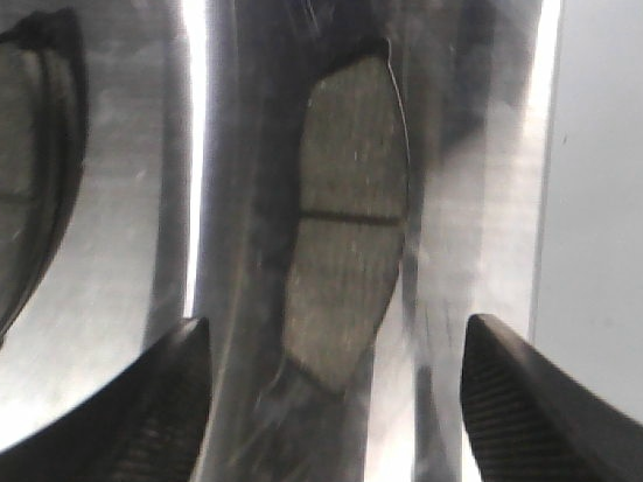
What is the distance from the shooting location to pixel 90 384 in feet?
0.70

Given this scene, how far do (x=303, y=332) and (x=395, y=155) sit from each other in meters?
0.07

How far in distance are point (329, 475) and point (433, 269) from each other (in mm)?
81

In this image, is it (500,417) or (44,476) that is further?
(500,417)

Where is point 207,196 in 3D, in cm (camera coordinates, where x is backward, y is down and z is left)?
(-19.7, -1.5, 3.9)

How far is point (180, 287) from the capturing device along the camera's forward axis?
20.1cm

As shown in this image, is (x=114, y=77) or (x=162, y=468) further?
(x=114, y=77)

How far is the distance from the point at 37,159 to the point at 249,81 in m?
0.07

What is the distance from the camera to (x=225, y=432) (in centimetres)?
20.7

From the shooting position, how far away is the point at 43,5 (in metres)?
0.20

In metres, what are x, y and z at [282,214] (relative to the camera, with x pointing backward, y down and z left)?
(-0.193, -0.009, 0.013)

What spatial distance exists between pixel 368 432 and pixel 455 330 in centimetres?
4.6

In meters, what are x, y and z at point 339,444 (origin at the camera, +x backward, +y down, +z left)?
(-0.201, 0.069, -0.006)

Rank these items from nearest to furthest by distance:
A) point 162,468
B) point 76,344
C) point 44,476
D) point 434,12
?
1. point 44,476
2. point 162,468
3. point 434,12
4. point 76,344

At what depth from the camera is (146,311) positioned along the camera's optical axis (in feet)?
0.67

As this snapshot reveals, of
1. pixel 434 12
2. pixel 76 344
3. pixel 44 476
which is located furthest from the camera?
pixel 76 344

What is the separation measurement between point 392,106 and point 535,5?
0.05m

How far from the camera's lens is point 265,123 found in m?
0.19

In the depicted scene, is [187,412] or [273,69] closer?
[187,412]

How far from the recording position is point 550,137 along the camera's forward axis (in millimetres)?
181

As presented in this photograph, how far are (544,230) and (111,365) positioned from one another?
0.514 feet

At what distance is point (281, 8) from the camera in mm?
186

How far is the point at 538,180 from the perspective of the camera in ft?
0.60
